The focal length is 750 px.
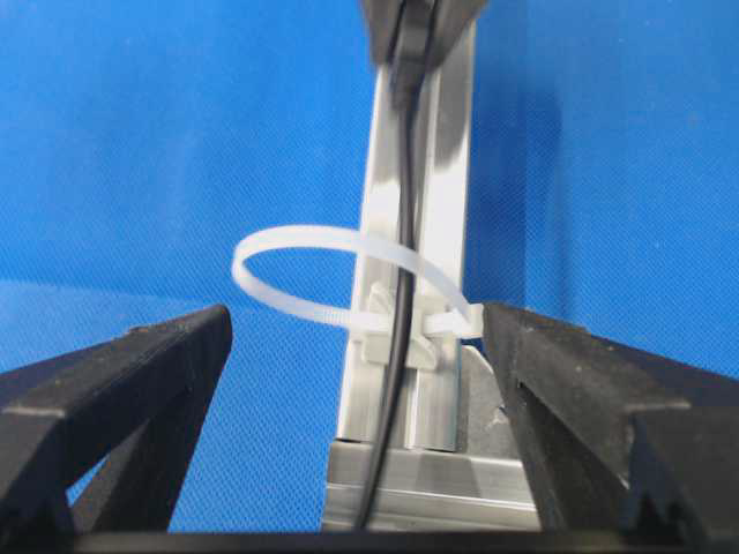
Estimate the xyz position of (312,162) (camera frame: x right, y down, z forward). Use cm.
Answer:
(-1.7, -4.1, 24.8)

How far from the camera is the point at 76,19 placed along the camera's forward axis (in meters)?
0.27

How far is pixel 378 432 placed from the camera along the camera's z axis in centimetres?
18.2

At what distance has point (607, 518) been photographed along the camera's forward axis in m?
0.11

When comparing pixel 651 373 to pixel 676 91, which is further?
pixel 676 91

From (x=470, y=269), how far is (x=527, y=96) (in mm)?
71

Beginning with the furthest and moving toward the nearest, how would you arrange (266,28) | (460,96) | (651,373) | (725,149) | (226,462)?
(266,28) > (725,149) > (460,96) > (226,462) > (651,373)

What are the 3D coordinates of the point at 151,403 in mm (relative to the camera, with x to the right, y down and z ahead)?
(-31, 17, 109)

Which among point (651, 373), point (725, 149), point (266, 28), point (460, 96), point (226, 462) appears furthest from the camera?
point (266, 28)

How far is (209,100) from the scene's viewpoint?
259 millimetres

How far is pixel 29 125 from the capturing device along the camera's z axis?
10.01 inches

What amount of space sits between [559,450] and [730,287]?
0.14 metres

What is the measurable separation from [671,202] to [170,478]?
0.608ft

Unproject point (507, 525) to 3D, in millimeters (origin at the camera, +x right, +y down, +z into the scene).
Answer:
(34, 57, 178)

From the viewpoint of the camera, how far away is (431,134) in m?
0.22

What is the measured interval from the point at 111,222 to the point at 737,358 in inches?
7.68

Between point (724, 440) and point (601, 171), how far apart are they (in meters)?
0.18

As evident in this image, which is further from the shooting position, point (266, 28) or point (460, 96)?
point (266, 28)

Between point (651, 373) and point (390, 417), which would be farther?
point (390, 417)

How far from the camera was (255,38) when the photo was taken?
27.0 cm

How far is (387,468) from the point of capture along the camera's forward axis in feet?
0.59

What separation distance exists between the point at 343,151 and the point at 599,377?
0.552 feet

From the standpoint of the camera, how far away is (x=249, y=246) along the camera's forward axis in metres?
0.15
